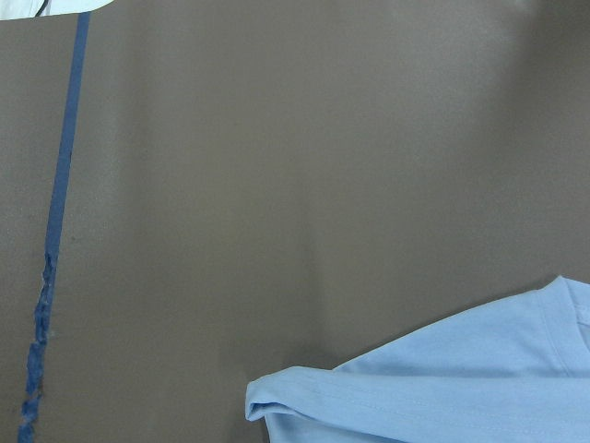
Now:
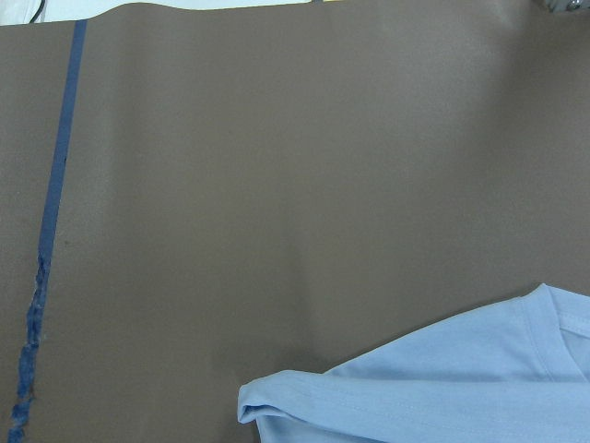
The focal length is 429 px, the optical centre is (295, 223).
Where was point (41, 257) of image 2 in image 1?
[47, 253]
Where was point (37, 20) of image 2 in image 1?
[42, 14]
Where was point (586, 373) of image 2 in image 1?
out of view
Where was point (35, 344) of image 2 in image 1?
[43, 341]
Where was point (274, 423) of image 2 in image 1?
[283, 420]
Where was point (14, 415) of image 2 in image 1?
[23, 412]
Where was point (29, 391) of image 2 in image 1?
[37, 388]
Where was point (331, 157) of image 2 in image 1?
[339, 148]
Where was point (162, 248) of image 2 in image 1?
[168, 243]
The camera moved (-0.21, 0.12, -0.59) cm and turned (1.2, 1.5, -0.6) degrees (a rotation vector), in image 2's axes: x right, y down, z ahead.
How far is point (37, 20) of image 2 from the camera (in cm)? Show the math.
In image 1: (42, 14)
Lens distortion: small
Without the rotation = (42, 14) rotated by (-1.2, -1.5, 0.6) degrees = (31, 19)
Parallax in x = 31 - 37 = -6 px, too small to triangulate
Depth by eye ~ 49.2 cm
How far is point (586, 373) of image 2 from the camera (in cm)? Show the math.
In image 1: out of view, so can't triangulate
Depth by eye ~ 23.8 cm
